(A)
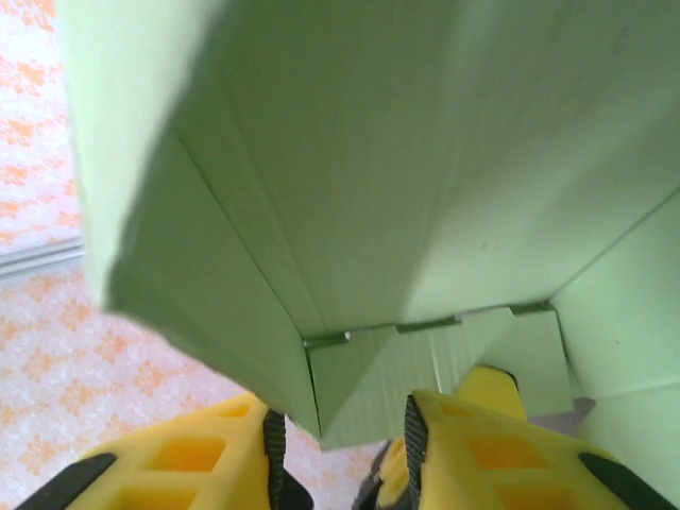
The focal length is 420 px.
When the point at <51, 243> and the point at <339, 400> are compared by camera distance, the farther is the point at <51, 243>.
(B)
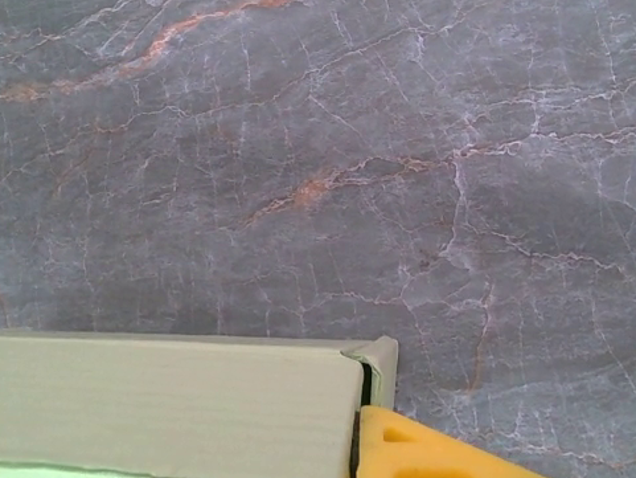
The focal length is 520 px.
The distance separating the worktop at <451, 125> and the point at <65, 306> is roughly 19 cm.
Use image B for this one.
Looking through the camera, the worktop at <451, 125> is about 21 cm away.
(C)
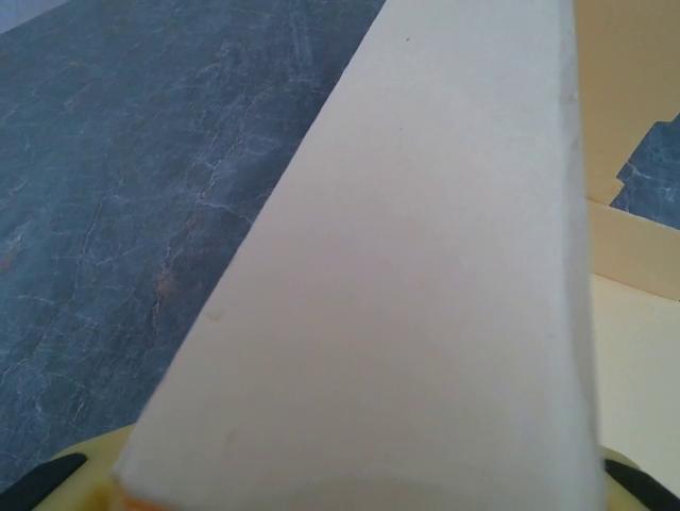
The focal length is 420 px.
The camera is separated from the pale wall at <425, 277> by 7 cm.
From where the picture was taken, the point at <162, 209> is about 27 cm away.
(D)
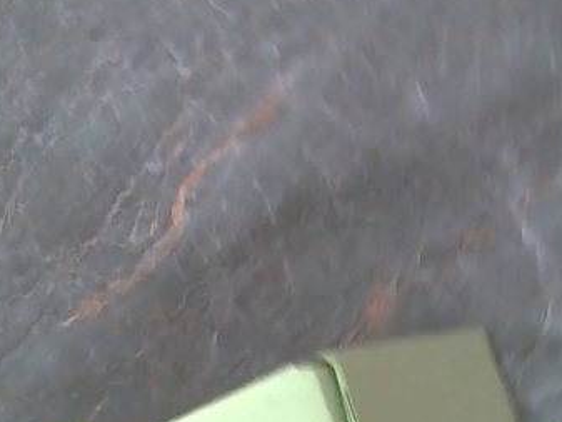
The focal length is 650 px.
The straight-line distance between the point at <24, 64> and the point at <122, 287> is 16 cm.
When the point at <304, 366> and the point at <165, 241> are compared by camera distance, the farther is the point at <165, 241>.
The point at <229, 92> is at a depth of 30 cm.
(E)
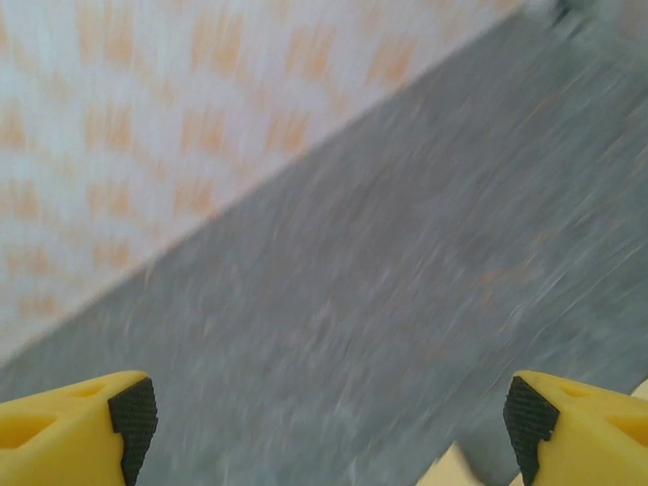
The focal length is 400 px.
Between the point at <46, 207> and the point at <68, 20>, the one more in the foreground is the point at <68, 20>.
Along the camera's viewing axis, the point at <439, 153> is 39 cm out.
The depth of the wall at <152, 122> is 41 cm.
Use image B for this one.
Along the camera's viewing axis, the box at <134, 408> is 8 cm out.
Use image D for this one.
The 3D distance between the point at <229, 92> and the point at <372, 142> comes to 8 cm.
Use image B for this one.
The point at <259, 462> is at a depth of 7 cm.
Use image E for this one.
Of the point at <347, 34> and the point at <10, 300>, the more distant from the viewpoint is the point at <10, 300>.
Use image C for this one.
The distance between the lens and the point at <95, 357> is 21 cm.
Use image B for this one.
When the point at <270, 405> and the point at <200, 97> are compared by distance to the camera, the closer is the point at <270, 405>.
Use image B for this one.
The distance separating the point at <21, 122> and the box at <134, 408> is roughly 24 cm.
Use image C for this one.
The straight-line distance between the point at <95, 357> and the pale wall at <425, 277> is 20 cm.
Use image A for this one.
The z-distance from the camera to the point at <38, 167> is 56 cm.
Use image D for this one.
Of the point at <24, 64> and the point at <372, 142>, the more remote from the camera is the point at <24, 64>.
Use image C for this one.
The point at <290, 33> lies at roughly 40 cm from the camera.
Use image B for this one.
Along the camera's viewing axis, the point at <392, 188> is 21 cm out.
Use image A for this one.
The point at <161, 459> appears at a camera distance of 7 cm.
